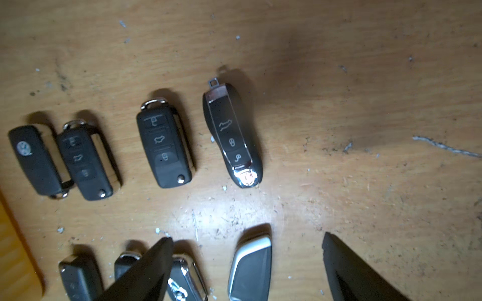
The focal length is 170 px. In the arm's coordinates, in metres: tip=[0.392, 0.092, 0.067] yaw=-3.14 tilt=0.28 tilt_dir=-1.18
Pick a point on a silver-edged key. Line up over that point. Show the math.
Silver-edged key: pixel (250, 268)
Going straight down, the gripper lands at: (251, 195)
Error right in the image ≈ 0.001 m
Error up in the image ≈ -0.061 m
Image right, in the arm's axes = (cos(yaw), sin(yaw)) = (cos(-3.14), sin(-3.14)) = (-1.000, -0.002)
Image up, in the arm's axes = (-sin(yaw), cos(yaw)) = (0.002, -1.000)
Move = error right × image right + error up × image up = 0.001 × (-1.000, -0.002) + (-0.061) × (0.002, -1.000) = (-0.001, 0.061) m
Target = tip + move = (0.392, 0.092) + (-0.001, 0.061) = (0.391, 0.153) m
Length of the move = √((-0.001)² + 0.061²) = 0.061 m
Already lined up (within 0.02 m)? 0.061 ≥ 0.02, so no
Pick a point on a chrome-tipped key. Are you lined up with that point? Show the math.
Chrome-tipped key: pixel (231, 135)
Going straight down, the gripper lands at: (251, 195)
Error right in the image ≈ -0.014 m
Error up in the image ≈ 0.053 m
Image right, in the arm's axes = (cos(yaw), sin(yaw)) = (cos(-3.14), sin(-3.14)) = (-1.000, -0.002)
Image up, in the arm's axes = (-sin(yaw), cos(yaw)) = (0.002, -1.000)
Move = error right × image right + error up × image up = -0.014 × (-1.000, -0.002) + 0.053 × (0.002, -1.000) = (0.014, -0.053) m
Target = tip + move = (0.392, 0.092) + (0.014, -0.053) = (0.406, 0.039) m
Length of the move = √(0.014² + (-0.053)²) = 0.055 m
Lined up (within 0.02 m)? 0.055 ≥ 0.02, so no
